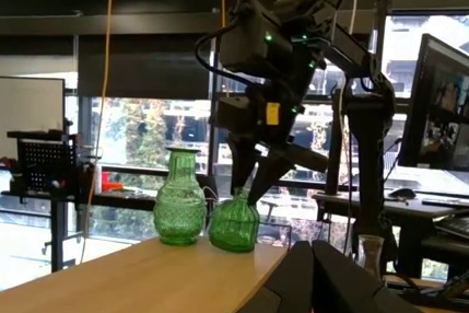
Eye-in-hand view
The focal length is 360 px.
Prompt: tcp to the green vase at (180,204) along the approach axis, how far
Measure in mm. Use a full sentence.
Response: Ignoring sideways offset, the green vase at (180,204) is ahead of the fingertips along the gripper's pointing direction by 350 mm.

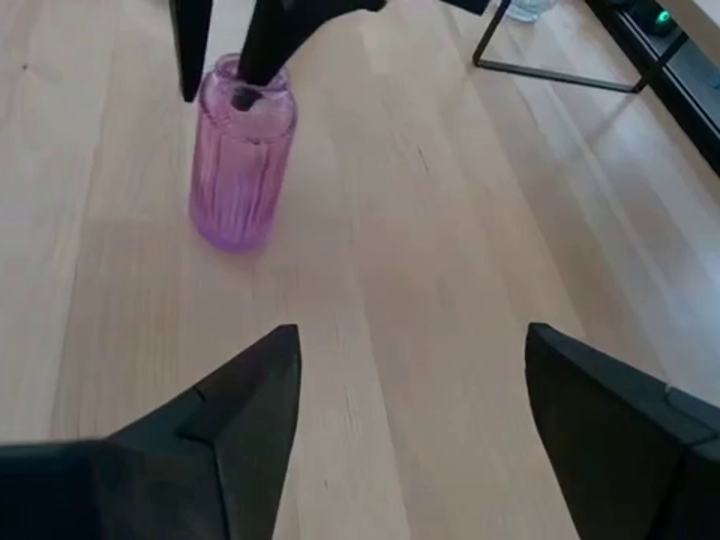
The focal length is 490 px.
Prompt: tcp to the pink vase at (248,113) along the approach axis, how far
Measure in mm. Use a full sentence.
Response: Ignoring sideways offset, the pink vase at (248,113) is ahead of the fingertips along the gripper's pointing direction by 125 mm.

